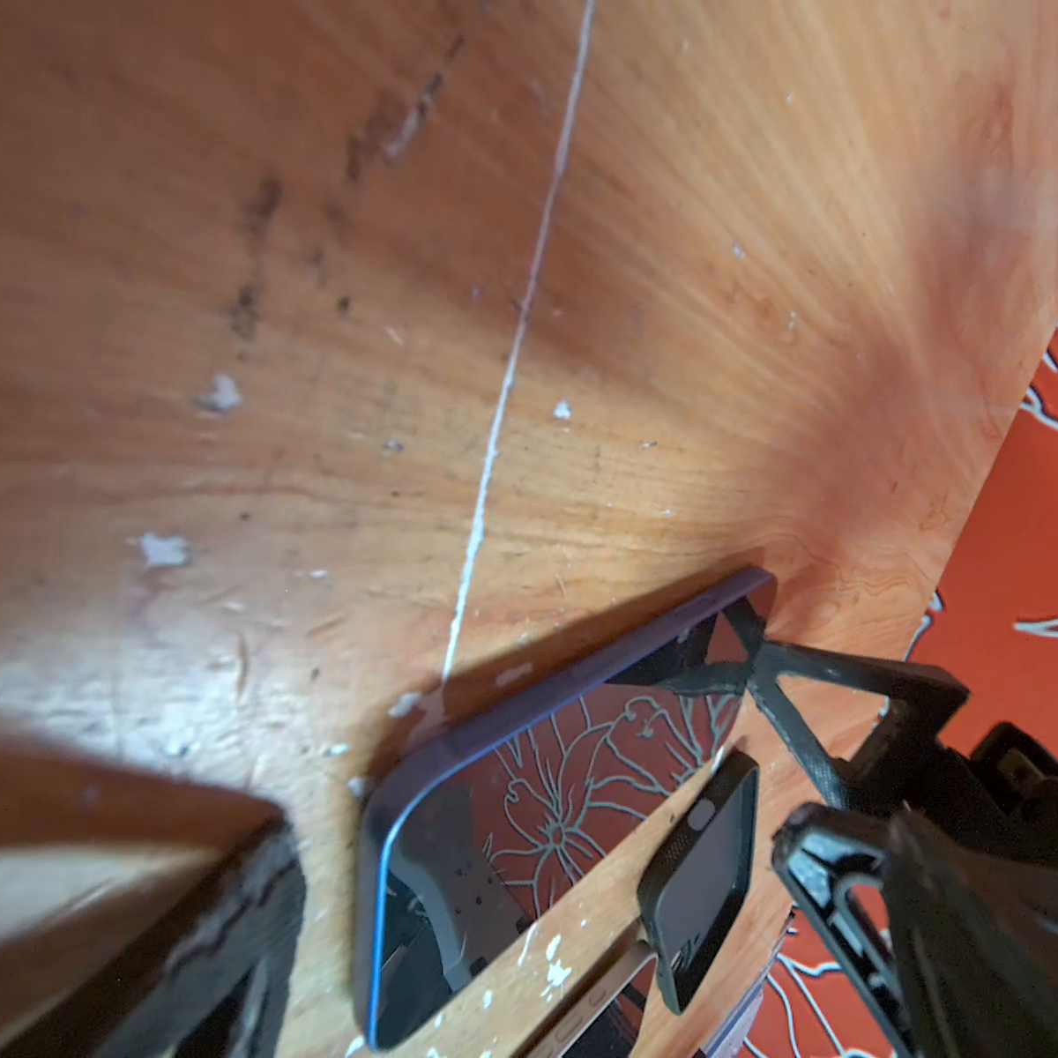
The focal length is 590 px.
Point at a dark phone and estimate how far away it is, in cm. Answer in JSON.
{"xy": [517, 799], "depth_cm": 12.7}
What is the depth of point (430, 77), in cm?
7.1
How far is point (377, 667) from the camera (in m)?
0.097
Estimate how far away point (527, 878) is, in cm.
14.0
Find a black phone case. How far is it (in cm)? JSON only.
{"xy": [734, 773], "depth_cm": 25.1}
